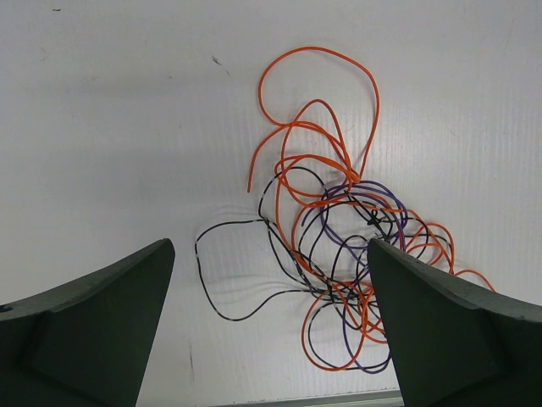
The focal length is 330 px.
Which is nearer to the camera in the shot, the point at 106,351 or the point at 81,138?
the point at 106,351

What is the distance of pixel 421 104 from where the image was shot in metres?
0.23

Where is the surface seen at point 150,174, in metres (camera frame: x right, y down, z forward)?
(-0.080, -0.027, 0.236)

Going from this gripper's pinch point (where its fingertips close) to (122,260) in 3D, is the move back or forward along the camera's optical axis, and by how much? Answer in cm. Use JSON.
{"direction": "back", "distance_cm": 3.5}

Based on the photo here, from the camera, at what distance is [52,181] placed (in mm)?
237

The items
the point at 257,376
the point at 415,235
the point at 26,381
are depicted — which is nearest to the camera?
the point at 26,381

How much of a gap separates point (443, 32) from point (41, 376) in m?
0.28

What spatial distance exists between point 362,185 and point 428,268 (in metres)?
0.14

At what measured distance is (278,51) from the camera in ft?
0.72

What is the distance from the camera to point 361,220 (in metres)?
0.24

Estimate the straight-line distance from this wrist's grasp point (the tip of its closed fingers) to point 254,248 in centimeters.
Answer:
10.0

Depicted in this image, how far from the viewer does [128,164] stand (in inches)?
9.25

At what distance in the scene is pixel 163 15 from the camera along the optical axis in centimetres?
21.5

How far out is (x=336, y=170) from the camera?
23.7cm

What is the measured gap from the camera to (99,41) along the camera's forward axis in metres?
0.22

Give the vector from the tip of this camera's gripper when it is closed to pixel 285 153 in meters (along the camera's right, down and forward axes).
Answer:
(0.019, -0.058, 0.085)

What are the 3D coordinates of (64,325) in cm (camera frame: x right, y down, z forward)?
(-4.4, 2.5, 7.4)

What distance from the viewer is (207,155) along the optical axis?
0.23 metres

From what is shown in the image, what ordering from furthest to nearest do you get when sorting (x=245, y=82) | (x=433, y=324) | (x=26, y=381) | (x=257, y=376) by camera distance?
(x=257, y=376)
(x=245, y=82)
(x=433, y=324)
(x=26, y=381)

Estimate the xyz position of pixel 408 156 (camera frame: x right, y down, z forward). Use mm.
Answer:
(107, -40, 235)

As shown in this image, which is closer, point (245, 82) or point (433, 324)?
point (433, 324)

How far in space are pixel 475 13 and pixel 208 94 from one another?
0.19m

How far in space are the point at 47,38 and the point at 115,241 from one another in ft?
0.47

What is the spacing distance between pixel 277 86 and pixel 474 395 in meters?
0.20

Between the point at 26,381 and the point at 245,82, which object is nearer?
the point at 26,381

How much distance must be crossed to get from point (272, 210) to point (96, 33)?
0.552 ft

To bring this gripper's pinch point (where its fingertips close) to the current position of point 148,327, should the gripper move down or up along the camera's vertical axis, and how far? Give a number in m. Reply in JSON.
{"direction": "down", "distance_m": 0.026}
